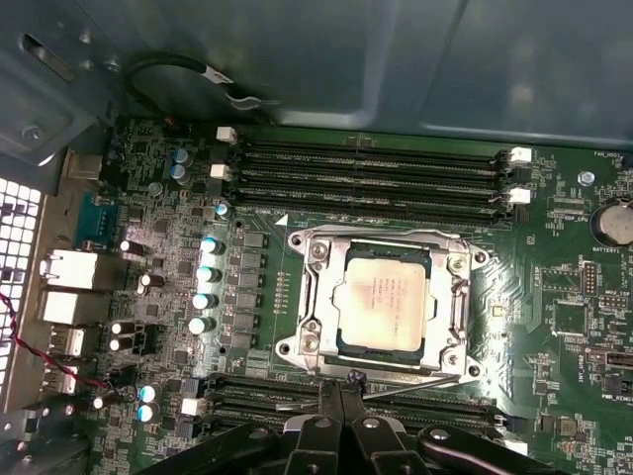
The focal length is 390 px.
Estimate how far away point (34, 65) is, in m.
0.139
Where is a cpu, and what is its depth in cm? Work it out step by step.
Location: (384, 302)
Edge pixels: (376, 349), (382, 257)
Size in pixels = √((382 − 376)² + (349 − 257)²) = 92 px
True size ≈ 4.5 cm
Distance from the camera = focal length × true size ÷ size in pixels = 390 × 4.5 ÷ 92 = 19.1 cm
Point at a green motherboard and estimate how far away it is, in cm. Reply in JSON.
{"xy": [554, 296], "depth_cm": 19.7}
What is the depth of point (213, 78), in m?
0.181
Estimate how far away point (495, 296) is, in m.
0.199
